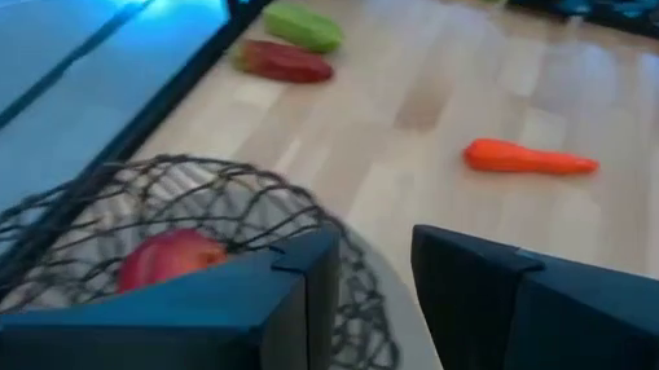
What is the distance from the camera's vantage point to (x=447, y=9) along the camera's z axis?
2.113 ft

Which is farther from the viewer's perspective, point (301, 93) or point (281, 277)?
point (301, 93)

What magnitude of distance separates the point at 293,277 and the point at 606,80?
0.64m

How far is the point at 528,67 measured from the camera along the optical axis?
56.8cm

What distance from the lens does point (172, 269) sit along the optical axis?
29.7 cm

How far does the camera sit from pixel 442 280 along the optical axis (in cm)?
9.2

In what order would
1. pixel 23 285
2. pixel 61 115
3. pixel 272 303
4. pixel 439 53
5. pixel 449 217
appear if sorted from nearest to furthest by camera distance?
pixel 272 303 < pixel 23 285 < pixel 449 217 < pixel 439 53 < pixel 61 115

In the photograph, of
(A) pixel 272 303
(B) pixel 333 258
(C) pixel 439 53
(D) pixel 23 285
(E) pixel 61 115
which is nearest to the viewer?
(A) pixel 272 303

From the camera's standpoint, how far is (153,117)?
483 millimetres

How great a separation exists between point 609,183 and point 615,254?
92 millimetres

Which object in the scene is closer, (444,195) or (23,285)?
(23,285)

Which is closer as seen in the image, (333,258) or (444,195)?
(333,258)

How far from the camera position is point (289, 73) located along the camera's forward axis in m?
0.53

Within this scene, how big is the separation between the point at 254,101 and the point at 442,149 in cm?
23.4

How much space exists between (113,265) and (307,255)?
35.1 centimetres

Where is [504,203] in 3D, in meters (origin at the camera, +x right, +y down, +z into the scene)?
(0.184, 0.020, 0.439)

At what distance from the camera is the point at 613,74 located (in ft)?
1.85

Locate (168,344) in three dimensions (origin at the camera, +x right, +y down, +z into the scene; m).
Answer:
(-0.015, 0.015, 0.039)

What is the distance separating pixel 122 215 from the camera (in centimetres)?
41.1

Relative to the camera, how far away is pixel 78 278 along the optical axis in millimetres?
355

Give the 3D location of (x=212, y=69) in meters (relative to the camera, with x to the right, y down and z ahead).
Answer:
(-0.154, -0.154, 0.552)

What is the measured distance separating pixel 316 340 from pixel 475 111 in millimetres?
491

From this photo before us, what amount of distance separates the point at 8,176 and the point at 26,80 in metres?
0.56
